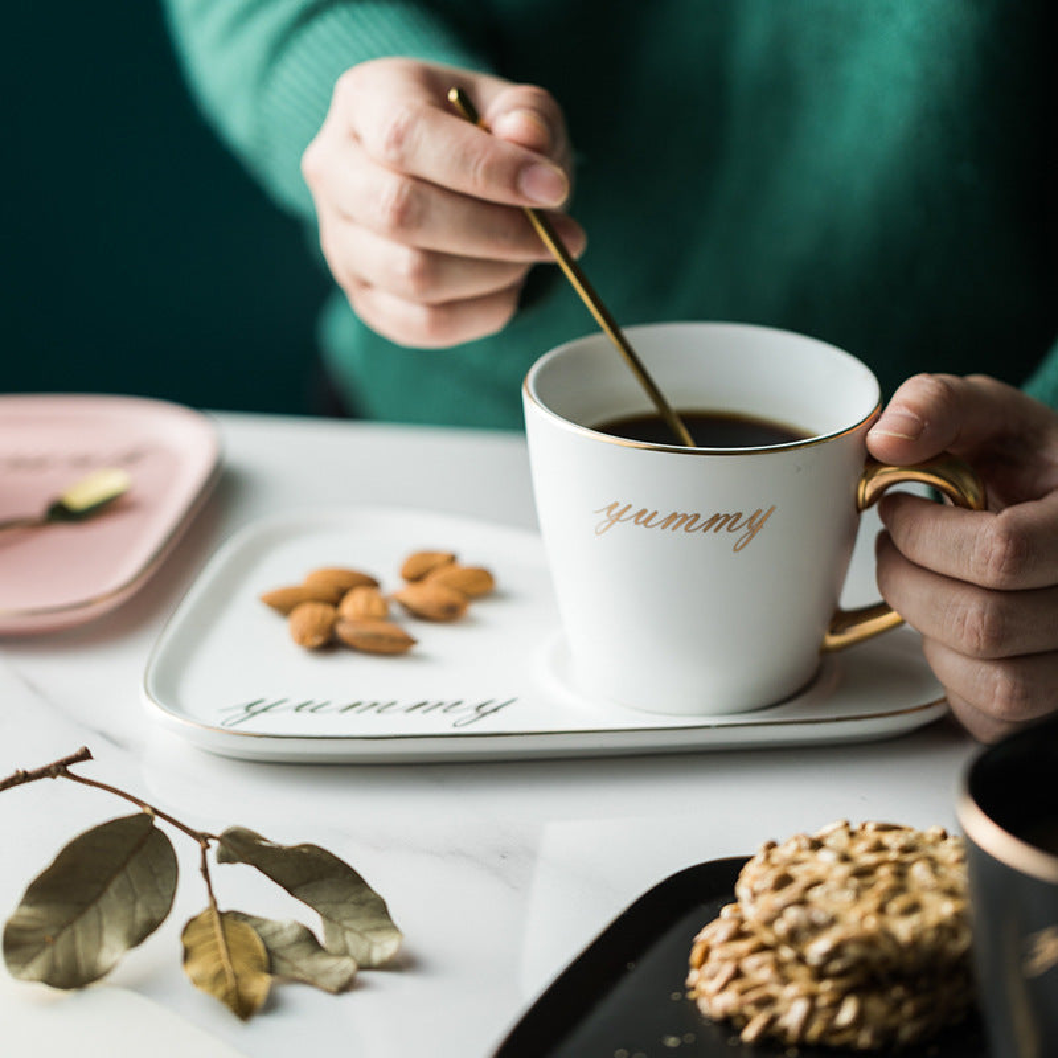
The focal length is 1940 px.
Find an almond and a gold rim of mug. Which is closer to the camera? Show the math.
Almond: at (373, 636), depth ≈ 52.4 cm
Gold rim of mug: at (685, 448), depth ≈ 45.6 cm
Depths: 45.6 < 52.4
Closer: gold rim of mug
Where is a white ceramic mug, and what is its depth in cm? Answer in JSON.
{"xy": [709, 517], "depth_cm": 46.1}
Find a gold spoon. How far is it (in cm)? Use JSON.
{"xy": [586, 291], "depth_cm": 50.8}
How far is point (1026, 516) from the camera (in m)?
0.469
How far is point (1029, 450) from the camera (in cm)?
50.6
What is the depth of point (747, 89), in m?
0.712
